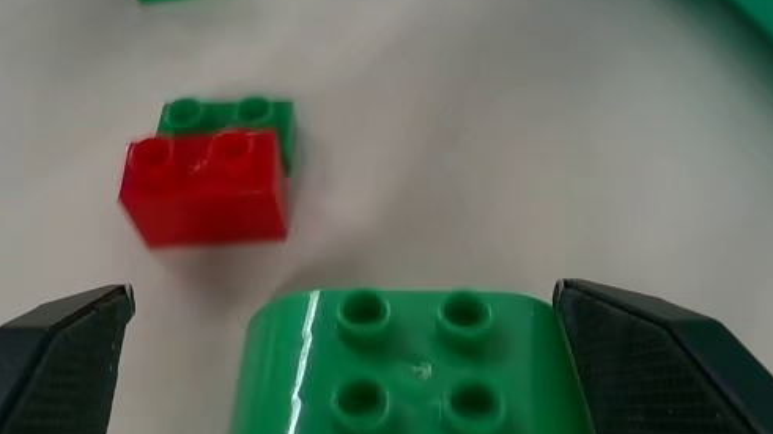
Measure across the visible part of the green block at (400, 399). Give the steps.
Real span ≈ 5.4 cm
Endpoints: (238, 392), (584, 408)
Span in the image = √((584 − 238)² + (408 − 392)²) = 346 px
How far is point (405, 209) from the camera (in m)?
0.139
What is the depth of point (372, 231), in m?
0.138
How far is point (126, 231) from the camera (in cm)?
14.5
